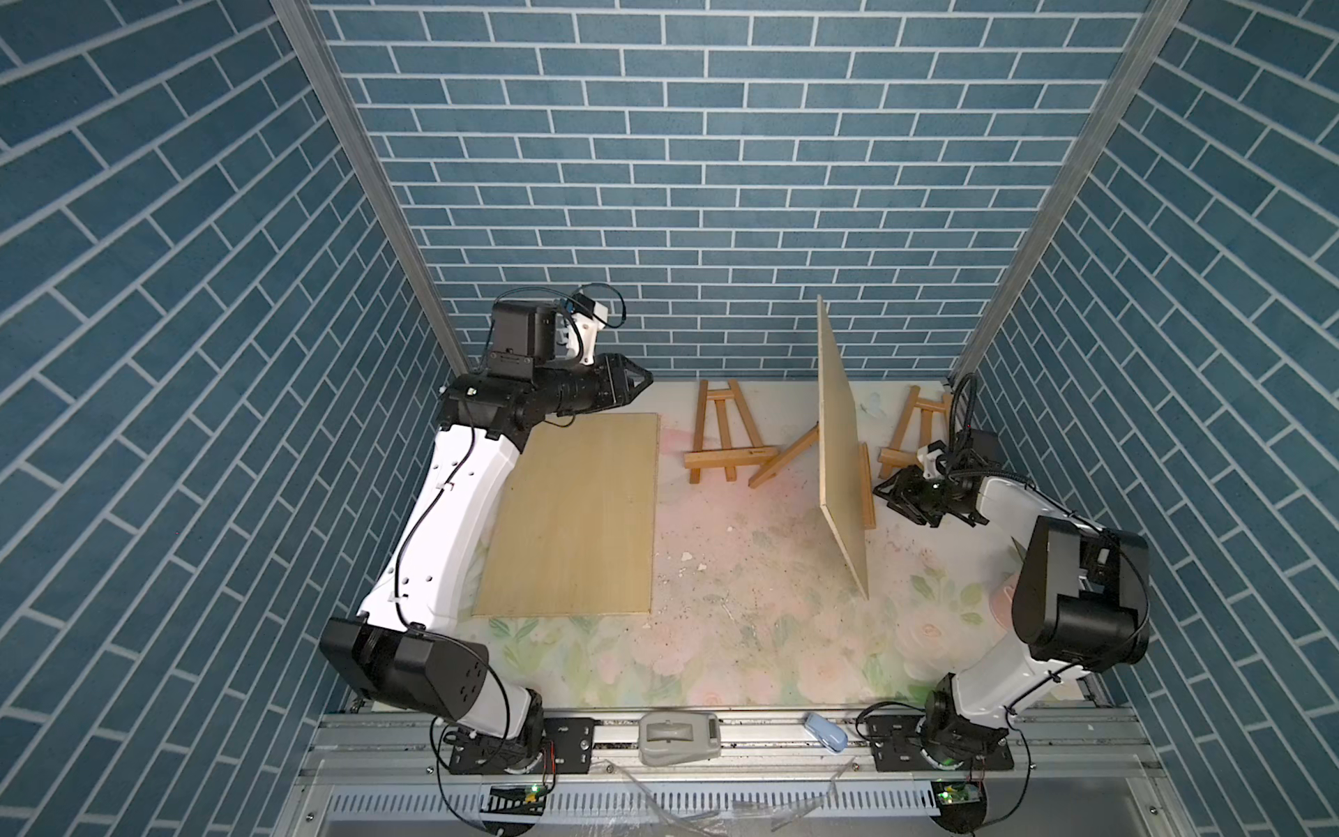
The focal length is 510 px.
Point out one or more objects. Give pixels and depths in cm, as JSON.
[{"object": "blue white object on rail", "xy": [833, 736], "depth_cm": 74.4}, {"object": "grey remote on rail", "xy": [667, 739], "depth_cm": 71.9}, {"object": "aluminium front rail", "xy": [374, 773], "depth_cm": 74.5}]
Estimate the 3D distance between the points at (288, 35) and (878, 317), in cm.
109.8
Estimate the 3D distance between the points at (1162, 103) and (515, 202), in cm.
102.3
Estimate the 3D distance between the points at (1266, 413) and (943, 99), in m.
0.609
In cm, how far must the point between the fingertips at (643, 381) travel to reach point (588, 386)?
11.7
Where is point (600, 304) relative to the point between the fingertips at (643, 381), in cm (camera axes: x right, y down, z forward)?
-5.0, -9.5, -5.6
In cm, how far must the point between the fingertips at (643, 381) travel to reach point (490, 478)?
29.0
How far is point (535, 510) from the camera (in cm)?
99.5
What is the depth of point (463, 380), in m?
0.502
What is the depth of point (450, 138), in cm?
84.8
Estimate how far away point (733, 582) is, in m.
0.919
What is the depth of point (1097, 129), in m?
0.820
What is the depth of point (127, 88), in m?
0.507
